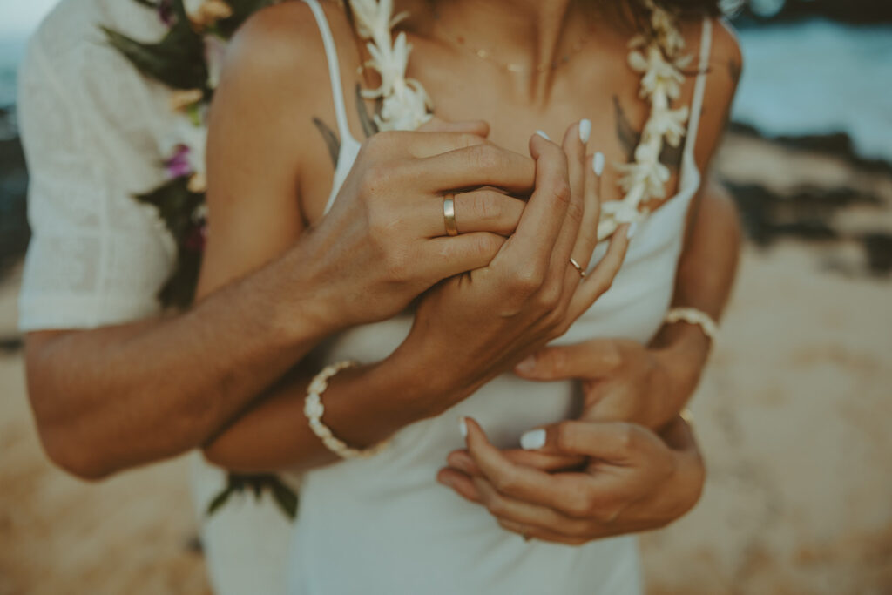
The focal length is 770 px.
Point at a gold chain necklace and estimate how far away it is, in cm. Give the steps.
Pixel: (520, 67)
Edge pixels: (449, 37), (577, 52)
Apparent size = √((577 − 449)² + (52 − 37)²) = 129 px
Real size ≈ 8.5 cm
Depth = focal length × real size / apparent size = 770 × 8.5 / 129 = 50.7 cm
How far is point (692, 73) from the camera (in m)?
0.540
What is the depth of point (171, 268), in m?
0.543
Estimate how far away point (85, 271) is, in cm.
48.0
